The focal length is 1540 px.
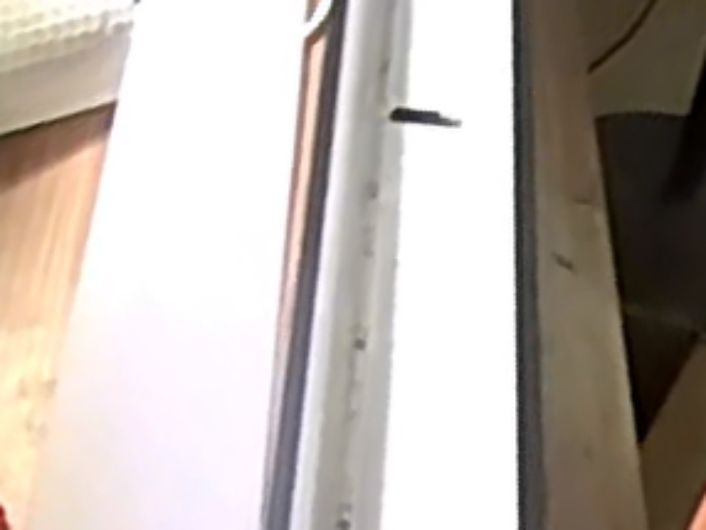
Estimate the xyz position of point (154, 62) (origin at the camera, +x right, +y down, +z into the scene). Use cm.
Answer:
(-10.7, -10.9, 82.6)

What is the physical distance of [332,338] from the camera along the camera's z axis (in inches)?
26.73

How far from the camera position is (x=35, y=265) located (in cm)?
74.4

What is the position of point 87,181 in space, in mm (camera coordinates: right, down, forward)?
(-139, -44, 800)

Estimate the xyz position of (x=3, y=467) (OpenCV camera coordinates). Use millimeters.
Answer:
(-150, 87, 648)

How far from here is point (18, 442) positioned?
658 millimetres

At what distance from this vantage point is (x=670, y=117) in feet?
6.029

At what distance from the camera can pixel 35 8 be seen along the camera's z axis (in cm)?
79.8

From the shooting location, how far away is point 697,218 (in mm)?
1799

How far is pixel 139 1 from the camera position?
2.754 ft

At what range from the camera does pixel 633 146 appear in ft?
5.945

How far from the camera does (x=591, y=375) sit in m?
0.717
